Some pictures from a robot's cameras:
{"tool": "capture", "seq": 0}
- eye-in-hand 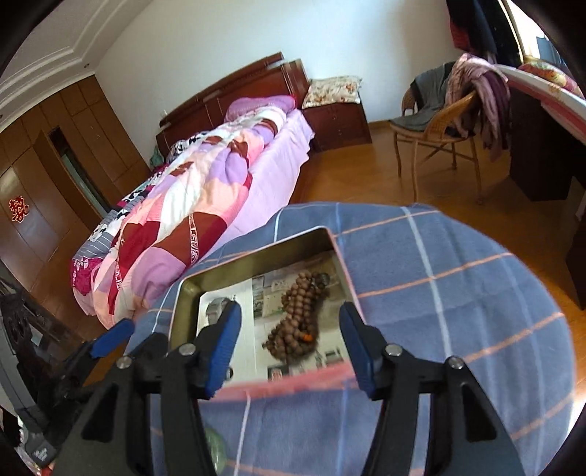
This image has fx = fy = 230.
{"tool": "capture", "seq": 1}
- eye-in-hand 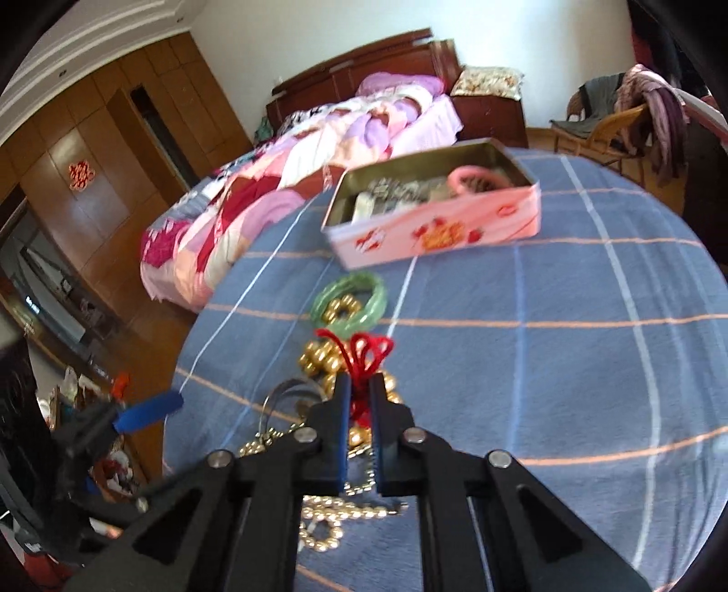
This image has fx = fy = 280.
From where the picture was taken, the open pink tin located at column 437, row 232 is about 22.1 cm away.
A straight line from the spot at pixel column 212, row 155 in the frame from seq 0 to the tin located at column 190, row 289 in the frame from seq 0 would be 78.5 cm long.
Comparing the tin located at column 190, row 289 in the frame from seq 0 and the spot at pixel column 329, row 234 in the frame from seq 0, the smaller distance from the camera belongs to the spot at pixel column 329, row 234 in the frame from seq 0.
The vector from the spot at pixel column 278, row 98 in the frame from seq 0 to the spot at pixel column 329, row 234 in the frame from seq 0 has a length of 186.4 cm.
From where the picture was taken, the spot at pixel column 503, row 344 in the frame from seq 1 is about 15.6 cm away.
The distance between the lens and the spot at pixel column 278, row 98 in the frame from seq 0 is 159.3 cm.
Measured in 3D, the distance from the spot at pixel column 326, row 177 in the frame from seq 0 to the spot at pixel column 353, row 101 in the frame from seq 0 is 71.0 cm.
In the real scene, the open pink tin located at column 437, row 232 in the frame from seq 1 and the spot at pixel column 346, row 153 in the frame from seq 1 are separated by 68.3 cm, point to point.
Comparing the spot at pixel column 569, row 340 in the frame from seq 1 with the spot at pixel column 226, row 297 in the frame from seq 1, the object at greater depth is the spot at pixel column 226, row 297 in the frame from seq 1.
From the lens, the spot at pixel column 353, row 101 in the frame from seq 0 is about 146.9 cm away.
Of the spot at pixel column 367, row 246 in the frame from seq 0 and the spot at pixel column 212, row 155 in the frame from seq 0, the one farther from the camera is the spot at pixel column 212, row 155 in the frame from seq 0.
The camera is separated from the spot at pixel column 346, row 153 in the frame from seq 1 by 75.5 cm.
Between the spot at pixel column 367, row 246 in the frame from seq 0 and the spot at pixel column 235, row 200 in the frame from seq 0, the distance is 60.8 cm.
